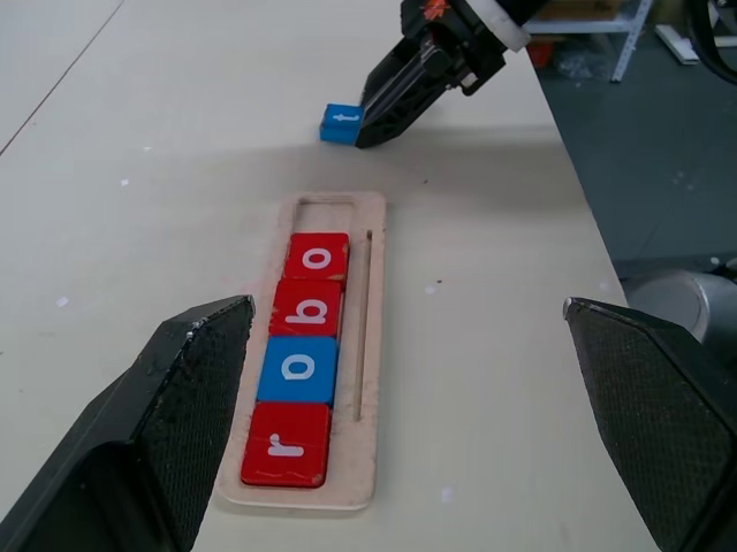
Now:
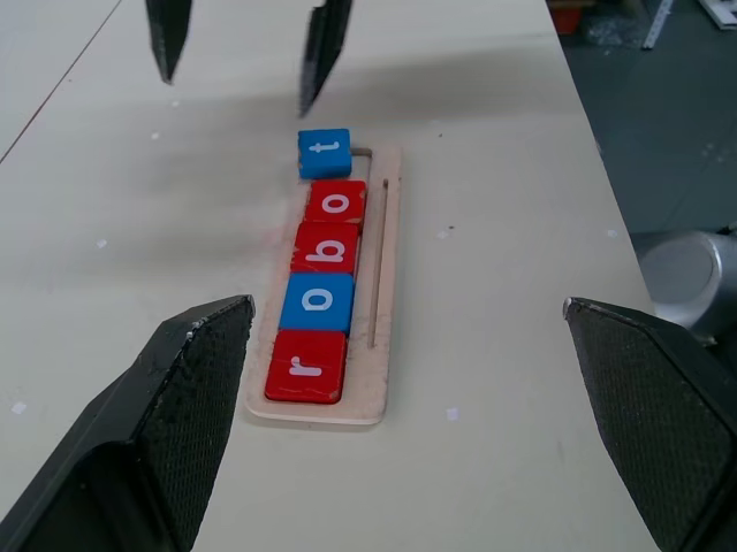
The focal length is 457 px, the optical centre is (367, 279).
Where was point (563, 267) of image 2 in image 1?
[557, 325]
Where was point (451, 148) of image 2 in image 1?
[436, 197]
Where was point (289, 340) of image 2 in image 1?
[268, 415]
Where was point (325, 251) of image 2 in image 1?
[306, 311]
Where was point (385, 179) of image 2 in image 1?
[368, 231]
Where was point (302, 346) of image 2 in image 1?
[282, 422]
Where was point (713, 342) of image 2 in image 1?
hidden
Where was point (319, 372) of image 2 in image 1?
[301, 451]
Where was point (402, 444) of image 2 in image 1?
[393, 533]
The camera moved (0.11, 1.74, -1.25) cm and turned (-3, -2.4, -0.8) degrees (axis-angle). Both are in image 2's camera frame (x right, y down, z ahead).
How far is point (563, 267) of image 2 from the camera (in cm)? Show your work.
Match in image 1: (557, 325)
Lens distortion: small
Without the rotation = (557, 325) rotated by (3, 2.4, 0.8) degrees = (579, 304)
Disparity in y = 304 − 267 = 37 px
Pixels from centre = 304 − 279 = 25 px
Depth = (focal length × move down − pixels from centre × move ahead) / disparity = (457 × 1.74 − 25 × (-1.25)) / 37 = (795.18 − (-31.25)) / 37 = 826.43 / 37 = 22.3 cm
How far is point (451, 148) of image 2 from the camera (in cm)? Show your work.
Match in image 1: (436, 197)
Lens distortion: small
Without the rotation = (436, 197) rotated by (3, 2.4, 0.8) degrees = (458, 172)
Disparity in y = 172 − 148 = 24 px
Pixels from centre = 172 − 279 = -107 px
Depth = (focal length × move down − pixels from centre × move ahead) / disparity = (457 × 1.74 − (-107) × (-1.25)) / 24 = (795.18 − 133.75) / 24 = 661.43 / 24 = 27.6 cm
